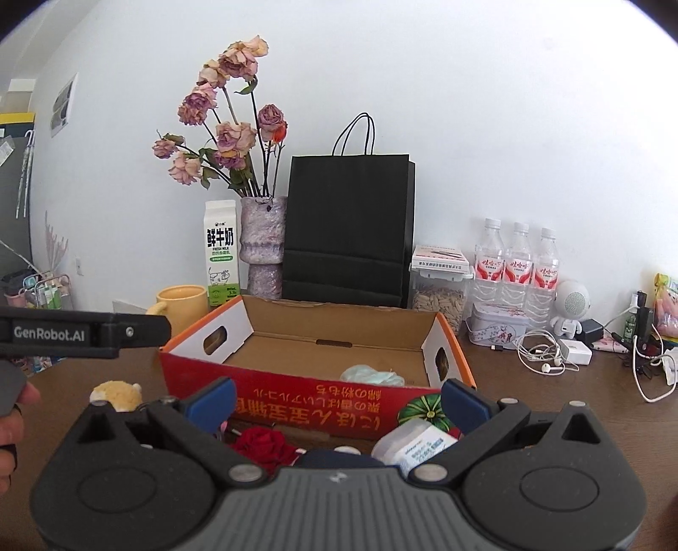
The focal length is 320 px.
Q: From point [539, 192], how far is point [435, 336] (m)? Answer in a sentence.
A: From point [539, 192] to point [435, 336] it is 0.401 m.
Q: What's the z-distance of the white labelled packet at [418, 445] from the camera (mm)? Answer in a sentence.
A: The estimated depth of the white labelled packet at [418, 445] from the camera is 232 mm.
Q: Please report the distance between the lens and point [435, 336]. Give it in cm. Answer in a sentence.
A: Seen from the camera, point [435, 336] lies at a depth of 44.9 cm.
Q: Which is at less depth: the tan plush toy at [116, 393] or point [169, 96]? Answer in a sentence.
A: Looking at the tan plush toy at [116, 393] and point [169, 96], what sits nearer the lens is the tan plush toy at [116, 393].
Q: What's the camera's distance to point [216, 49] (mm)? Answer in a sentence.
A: The distance between the lens and point [216, 49] is 688 mm.
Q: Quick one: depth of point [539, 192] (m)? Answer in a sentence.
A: Relative to the camera, point [539, 192] sits at a depth of 0.529 m.
